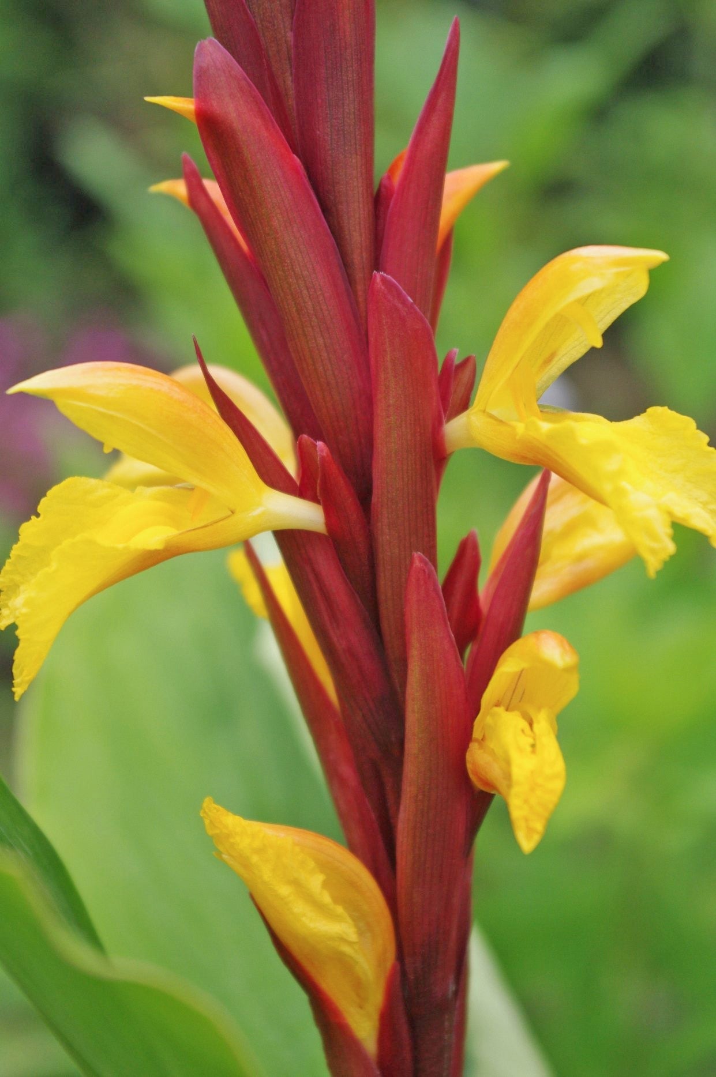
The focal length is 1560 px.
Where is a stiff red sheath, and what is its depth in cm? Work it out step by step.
Pixel: (288, 252)
Edge pixels: (207, 42), (369, 488)
Span in the image = √((369 − 207)² + (488 − 42)²) = 475 px
Physical span ≈ 4.5 cm
Depth = focal length × physical span ÷ span in the image = 1560 × 4.5 ÷ 475 = 14.8 cm
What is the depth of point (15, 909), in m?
0.127
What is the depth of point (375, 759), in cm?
15.8
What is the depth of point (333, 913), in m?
0.148
